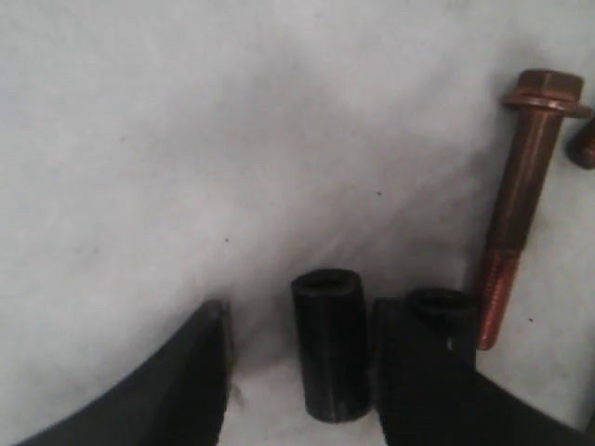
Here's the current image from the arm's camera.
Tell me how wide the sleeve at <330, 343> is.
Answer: 0.7 inches
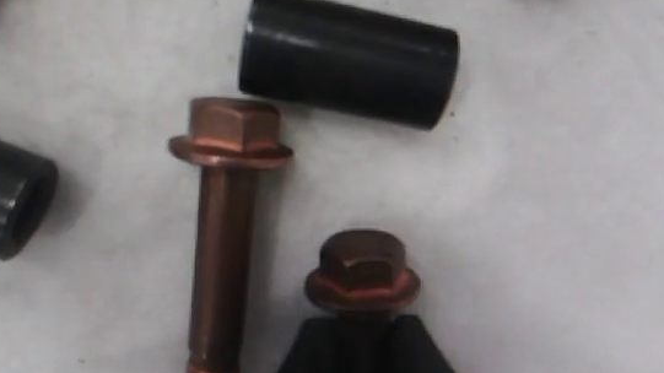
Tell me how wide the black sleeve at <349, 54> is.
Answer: 0.6 inches
